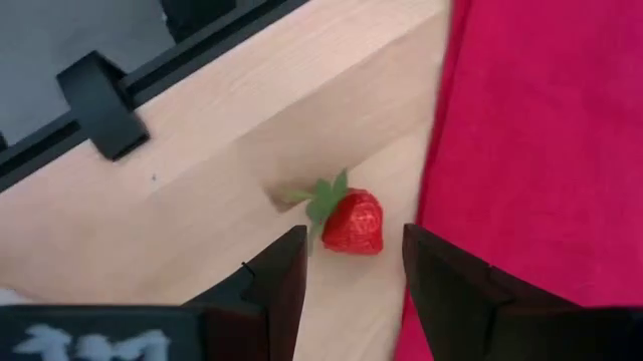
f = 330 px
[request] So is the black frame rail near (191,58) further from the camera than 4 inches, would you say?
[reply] yes
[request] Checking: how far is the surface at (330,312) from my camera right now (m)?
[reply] The camera is 0.16 metres from the surface at (330,312).
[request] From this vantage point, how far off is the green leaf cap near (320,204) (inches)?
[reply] 6 inches, roughly.
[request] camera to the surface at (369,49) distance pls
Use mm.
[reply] Roughly 173 millimetres.
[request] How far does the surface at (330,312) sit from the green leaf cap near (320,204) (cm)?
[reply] About 6 centimetres, straight-line.
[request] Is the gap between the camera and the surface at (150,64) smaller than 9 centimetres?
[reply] no
